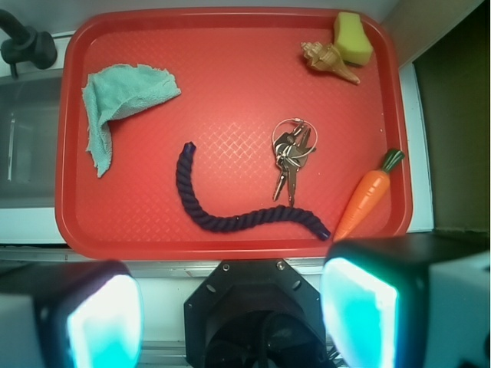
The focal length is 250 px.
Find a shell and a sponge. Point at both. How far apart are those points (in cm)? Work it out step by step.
Shell: pixel (327, 59), depth ≈ 29.2 cm
Sponge: pixel (352, 37), depth ≈ 29.2 cm
Difference across the image ≈ 4.4 cm
Depth difference = 29.2 - 29.2 = 0.0 cm
Total distance = √(difference across the image² + depth difference²) = √(4.4² + 0.0²) = 4.4 cm
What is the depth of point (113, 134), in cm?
30.8
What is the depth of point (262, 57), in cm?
31.9
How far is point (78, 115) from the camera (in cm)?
31.0
